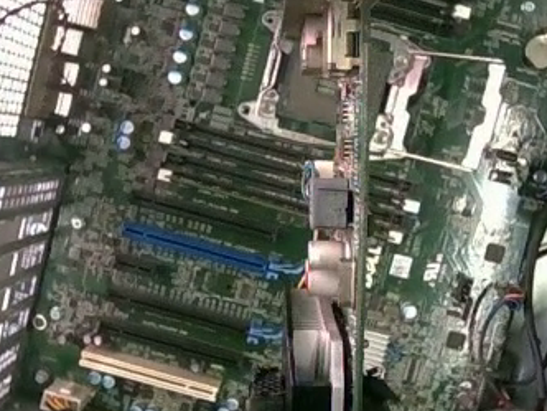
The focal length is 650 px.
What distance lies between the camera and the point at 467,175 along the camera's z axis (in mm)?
387

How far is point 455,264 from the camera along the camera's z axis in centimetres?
39.2

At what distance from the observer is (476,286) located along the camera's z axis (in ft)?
1.288

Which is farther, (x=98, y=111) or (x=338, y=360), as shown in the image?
(x=98, y=111)

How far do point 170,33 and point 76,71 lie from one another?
0.195ft

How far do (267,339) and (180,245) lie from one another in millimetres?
78

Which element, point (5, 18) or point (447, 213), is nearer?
point (5, 18)

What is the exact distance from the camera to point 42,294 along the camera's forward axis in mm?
407

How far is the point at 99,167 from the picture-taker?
39.7 centimetres

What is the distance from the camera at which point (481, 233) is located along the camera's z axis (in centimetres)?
39.0

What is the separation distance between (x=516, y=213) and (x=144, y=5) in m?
0.256

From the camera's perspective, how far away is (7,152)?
0.349 meters

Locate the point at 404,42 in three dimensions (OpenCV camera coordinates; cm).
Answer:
(7.7, -9.6, 37.9)

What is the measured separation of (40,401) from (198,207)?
0.525 feet

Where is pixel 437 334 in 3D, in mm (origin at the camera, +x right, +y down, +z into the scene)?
(101, 79, 396)

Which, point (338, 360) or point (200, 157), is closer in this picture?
point (338, 360)

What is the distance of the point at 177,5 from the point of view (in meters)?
0.386
